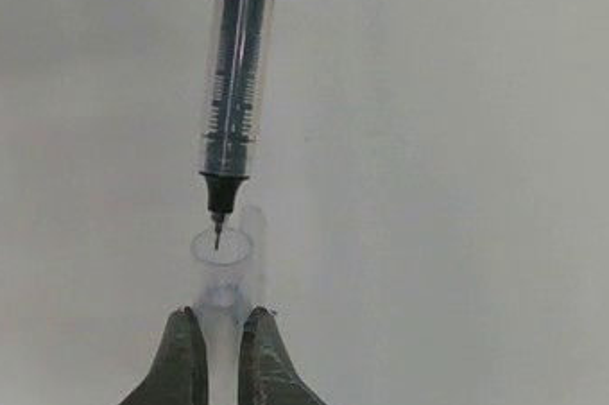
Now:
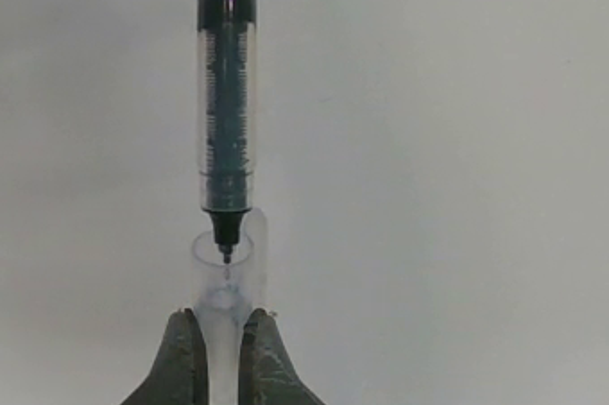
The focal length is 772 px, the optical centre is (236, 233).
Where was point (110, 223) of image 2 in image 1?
[150, 238]
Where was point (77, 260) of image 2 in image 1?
[115, 273]
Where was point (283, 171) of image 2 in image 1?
[324, 197]
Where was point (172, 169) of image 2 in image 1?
hidden
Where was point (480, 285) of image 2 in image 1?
[512, 328]
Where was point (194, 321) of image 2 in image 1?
on the gripper
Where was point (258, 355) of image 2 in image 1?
on the gripper
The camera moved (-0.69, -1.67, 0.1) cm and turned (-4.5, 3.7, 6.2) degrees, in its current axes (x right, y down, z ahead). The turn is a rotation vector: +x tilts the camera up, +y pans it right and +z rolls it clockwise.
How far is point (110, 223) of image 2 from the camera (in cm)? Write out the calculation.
Match in image 1: (150, 238)
Lens distortion: small
Corrected for the turn = (150, 238) rotated by (4.5, -3.7, -6.2) degrees = (97, 189)
Shift in y = 189 - 223 = -34 px
Pixels from centre = 189 - 233 = -44 px
Depth = (focal length * move down - pixels from centre * move ahead) / shift = (772 * (-1.67) - (-44) * 0.1) / (-34) = (-1289.24 - (-4.4)) / (-34) = -1284.84 / (-34) = 37.8 cm
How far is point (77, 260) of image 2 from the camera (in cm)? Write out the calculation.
Match in image 1: (115, 273)
Lens distortion: small
Corrected for the turn = (115, 273) rotated by (4.5, -3.7, -6.2) degrees = (65, 228)
Shift in y = 228 - 260 = -32 px
Pixels from centre = 228 - 233 = -5 px
Depth = (focal length * move down - pixels from centre * move ahead) / shift = (772 * (-1.67) - (-5) * 0.1) / (-32) = (-1289.24 - (-0.5)) / (-32) = -1288.74 / (-32) = 40.3 cm
